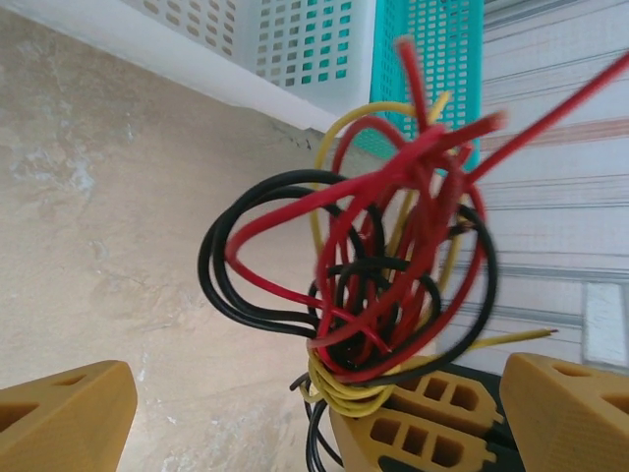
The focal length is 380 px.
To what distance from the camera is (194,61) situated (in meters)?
0.16

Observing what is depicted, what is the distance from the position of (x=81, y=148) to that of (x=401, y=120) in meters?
0.40

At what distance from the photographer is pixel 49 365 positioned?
21.4cm

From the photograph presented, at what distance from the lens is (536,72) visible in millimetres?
649

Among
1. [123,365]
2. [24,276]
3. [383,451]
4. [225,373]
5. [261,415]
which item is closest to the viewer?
[123,365]

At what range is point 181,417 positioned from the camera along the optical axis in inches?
10.96

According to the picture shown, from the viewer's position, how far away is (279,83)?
0.30m

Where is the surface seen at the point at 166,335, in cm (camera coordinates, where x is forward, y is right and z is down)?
(26.9, -10.2, 7.2)

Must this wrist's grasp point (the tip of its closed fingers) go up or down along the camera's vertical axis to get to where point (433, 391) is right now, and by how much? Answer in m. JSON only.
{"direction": "down", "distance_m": 0.033}

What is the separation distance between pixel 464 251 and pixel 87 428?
707mm

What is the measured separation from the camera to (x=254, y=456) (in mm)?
334

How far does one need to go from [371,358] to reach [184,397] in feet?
0.65

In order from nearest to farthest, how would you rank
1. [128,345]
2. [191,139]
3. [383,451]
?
[383,451]
[128,345]
[191,139]

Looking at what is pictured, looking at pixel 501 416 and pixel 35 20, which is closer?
pixel 501 416

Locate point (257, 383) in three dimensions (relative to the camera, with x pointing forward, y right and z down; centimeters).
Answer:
(33.8, -4.7, 13.2)

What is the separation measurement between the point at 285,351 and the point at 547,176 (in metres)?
0.54

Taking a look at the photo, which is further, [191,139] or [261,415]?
[261,415]

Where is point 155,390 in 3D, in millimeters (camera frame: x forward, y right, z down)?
(263, -107, 109)

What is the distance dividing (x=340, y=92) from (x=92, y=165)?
169 millimetres

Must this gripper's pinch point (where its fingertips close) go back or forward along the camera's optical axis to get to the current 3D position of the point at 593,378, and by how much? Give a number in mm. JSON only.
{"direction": "back", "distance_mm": 19}

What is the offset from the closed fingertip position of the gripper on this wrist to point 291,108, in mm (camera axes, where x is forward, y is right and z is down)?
(118, -11, -103)

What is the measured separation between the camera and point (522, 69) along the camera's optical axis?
0.66m

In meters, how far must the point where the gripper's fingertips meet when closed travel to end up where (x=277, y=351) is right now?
0.28

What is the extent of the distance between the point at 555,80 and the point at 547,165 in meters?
0.14

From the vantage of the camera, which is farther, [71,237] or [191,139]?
[191,139]

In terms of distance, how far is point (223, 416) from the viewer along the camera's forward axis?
1.010 ft

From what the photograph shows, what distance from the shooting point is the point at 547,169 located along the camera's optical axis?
0.63m
